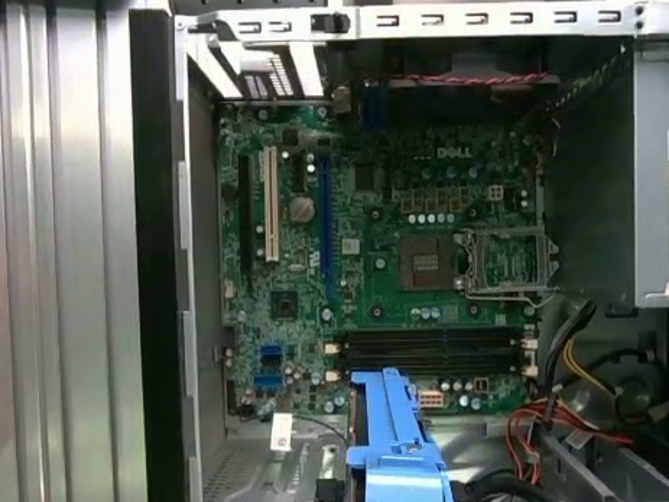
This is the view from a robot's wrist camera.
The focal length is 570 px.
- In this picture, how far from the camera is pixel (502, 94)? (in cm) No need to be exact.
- 32 cm
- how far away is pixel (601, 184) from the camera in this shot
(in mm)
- 336 mm
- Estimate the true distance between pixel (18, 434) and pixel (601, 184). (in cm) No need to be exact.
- 48 cm
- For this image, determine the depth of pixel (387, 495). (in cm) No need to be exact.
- 12 cm
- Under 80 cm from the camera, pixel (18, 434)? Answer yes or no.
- yes
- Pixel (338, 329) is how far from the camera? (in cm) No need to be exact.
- 44 cm
